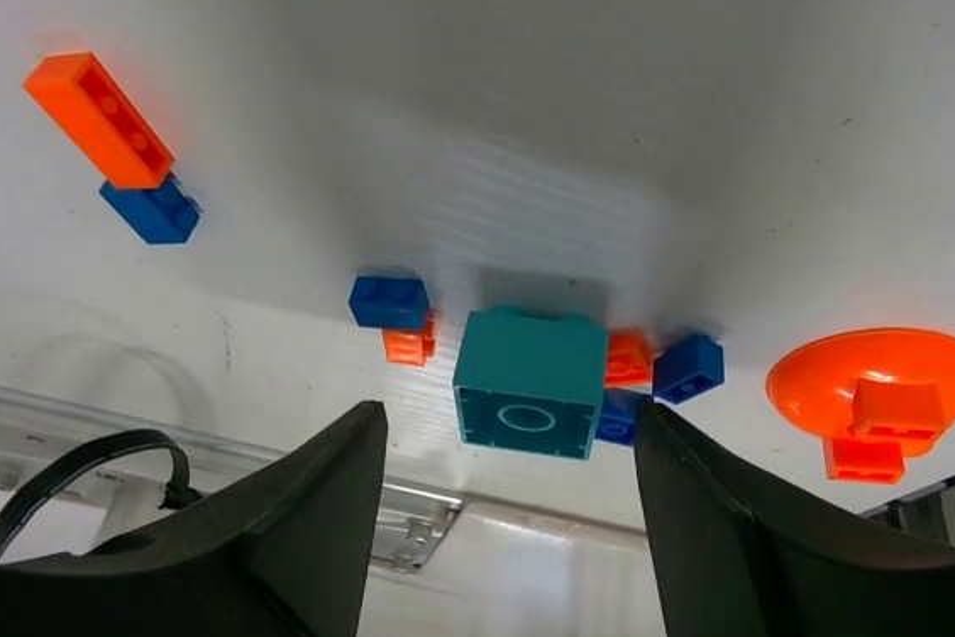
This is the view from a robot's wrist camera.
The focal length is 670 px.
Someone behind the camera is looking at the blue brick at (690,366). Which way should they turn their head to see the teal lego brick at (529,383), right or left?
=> Left
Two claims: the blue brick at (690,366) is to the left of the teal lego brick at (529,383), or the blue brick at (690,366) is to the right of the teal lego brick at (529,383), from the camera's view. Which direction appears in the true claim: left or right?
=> Right
